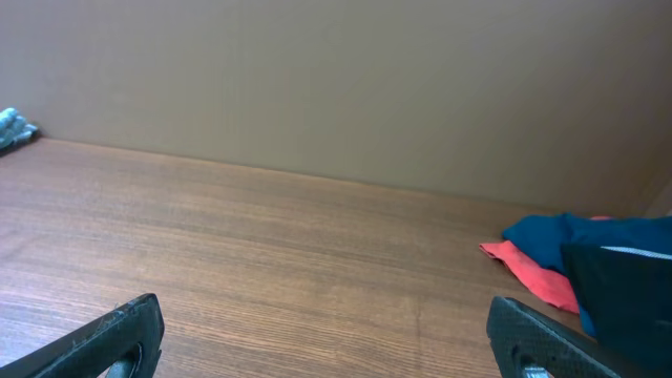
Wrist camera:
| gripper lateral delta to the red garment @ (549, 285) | Right by 25.7 centimetres. |
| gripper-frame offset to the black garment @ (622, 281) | Right by 30.1 centimetres, down by 16.4 centimetres and forward by 21.0 centimetres. |
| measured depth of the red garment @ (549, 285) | 40.2 centimetres. |
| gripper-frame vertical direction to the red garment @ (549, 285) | Down. |
